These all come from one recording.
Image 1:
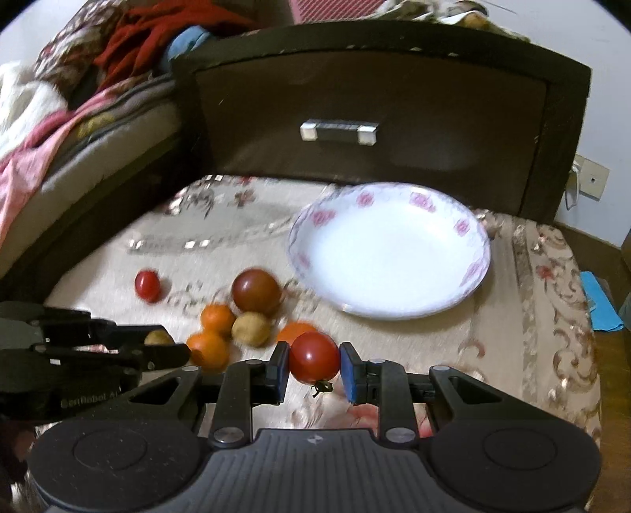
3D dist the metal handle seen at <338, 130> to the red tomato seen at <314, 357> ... 265 mm
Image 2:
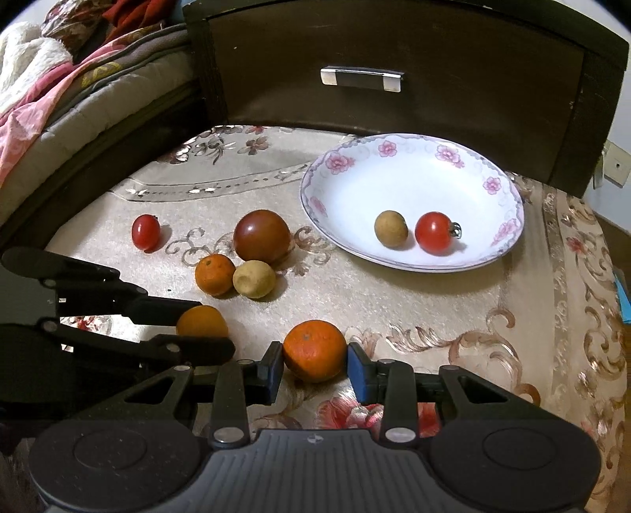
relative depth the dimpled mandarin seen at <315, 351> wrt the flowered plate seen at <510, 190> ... -67 mm
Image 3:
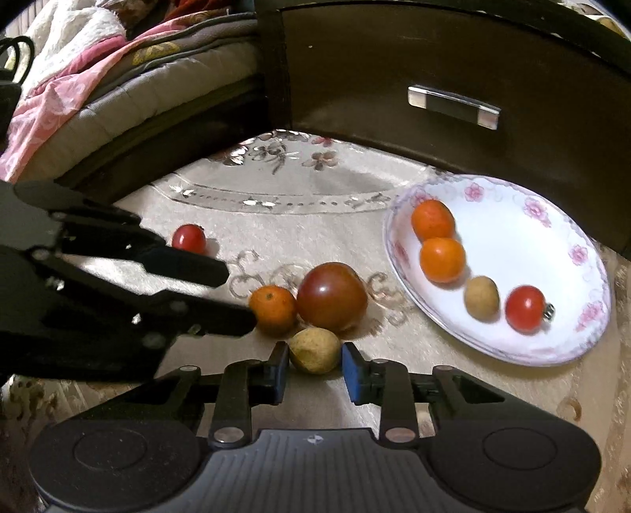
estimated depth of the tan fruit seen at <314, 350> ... 133 mm
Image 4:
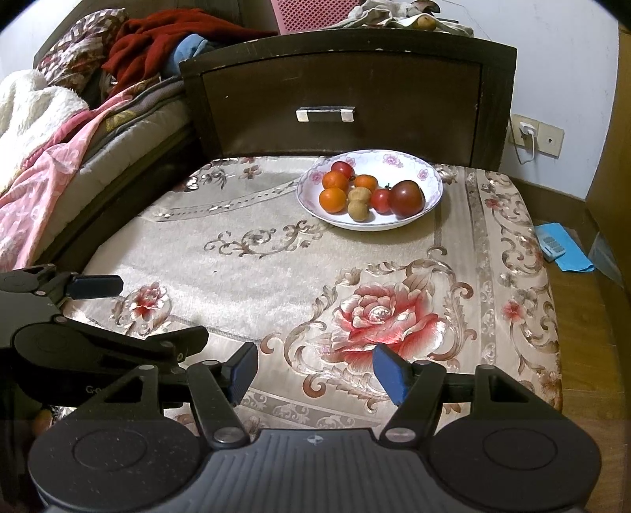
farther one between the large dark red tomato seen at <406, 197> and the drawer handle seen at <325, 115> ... the drawer handle
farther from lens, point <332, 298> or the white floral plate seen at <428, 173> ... the white floral plate seen at <428, 173>
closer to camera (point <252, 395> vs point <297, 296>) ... point <252, 395>
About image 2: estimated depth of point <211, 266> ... 197 mm
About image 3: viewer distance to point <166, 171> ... 323 mm
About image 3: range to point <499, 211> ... 220 mm
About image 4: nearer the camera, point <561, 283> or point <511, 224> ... point <511, 224>
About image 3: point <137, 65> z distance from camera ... 226 mm
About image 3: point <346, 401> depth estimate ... 151 mm
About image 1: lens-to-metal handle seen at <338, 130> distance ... 300 mm
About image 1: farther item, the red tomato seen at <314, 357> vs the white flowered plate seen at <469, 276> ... the white flowered plate
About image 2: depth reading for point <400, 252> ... 204 mm
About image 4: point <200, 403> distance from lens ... 67 mm
